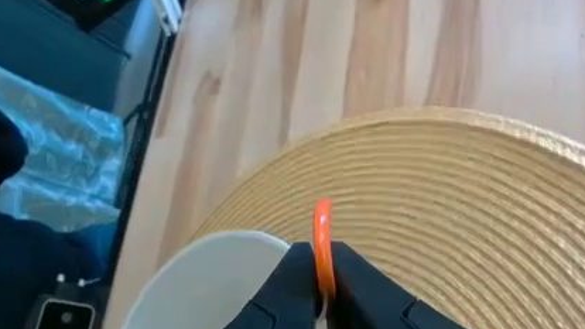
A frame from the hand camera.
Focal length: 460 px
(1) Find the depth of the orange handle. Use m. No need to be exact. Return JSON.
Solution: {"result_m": 0.10}
